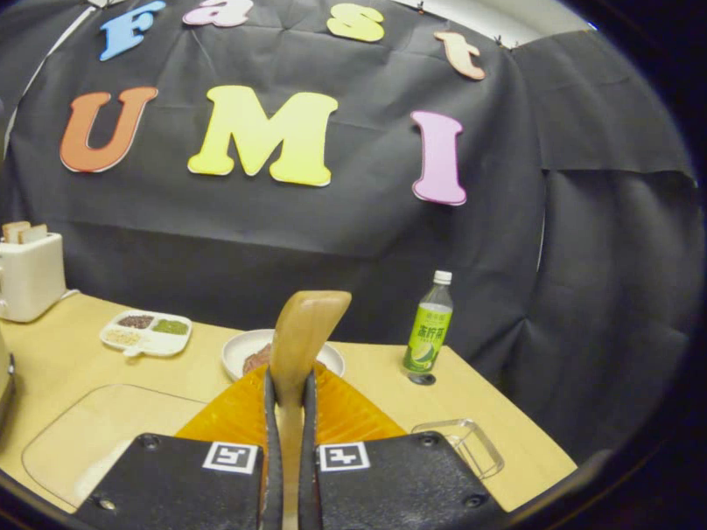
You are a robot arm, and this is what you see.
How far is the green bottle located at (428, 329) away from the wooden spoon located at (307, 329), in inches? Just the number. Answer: 15.4
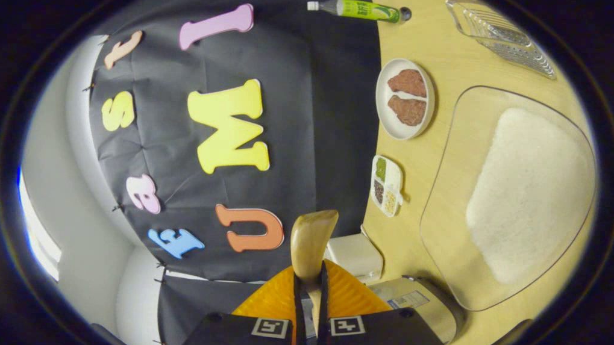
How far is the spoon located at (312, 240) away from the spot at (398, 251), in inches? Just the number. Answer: 19.2
